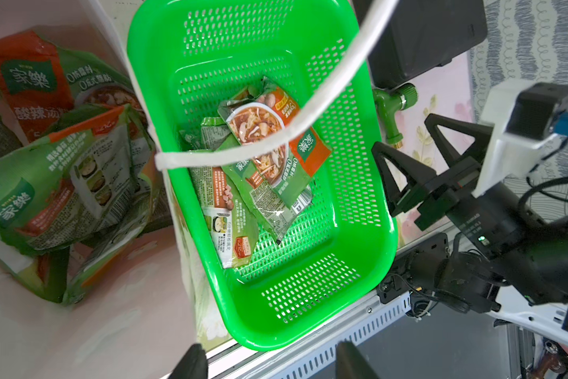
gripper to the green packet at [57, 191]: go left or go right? Should be left.
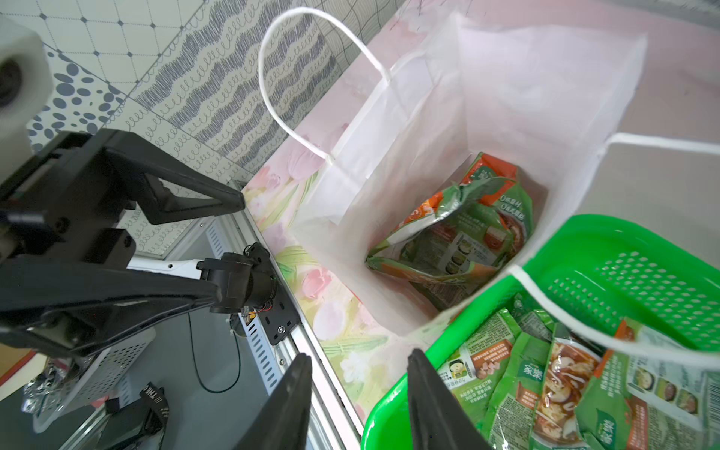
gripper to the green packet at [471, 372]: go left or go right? Should be right.
